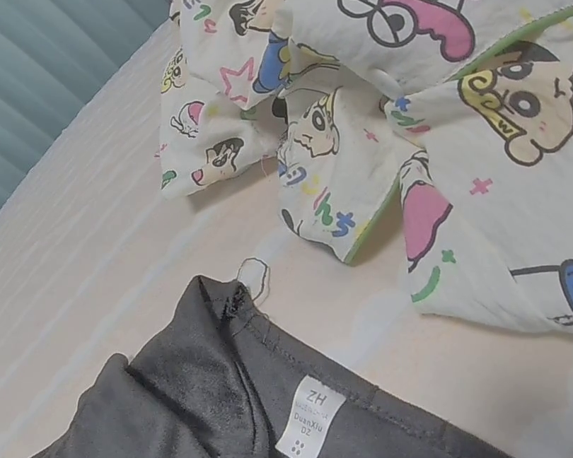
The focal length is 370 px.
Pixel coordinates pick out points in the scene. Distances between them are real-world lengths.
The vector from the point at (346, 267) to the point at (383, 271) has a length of 1.8 cm.
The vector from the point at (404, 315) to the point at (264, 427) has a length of 7.1 cm.
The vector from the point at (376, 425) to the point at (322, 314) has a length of 5.7 cm.
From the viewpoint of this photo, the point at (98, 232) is 34.9 cm away.
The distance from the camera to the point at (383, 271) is 16.6 cm.
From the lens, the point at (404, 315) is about 14.8 cm away.
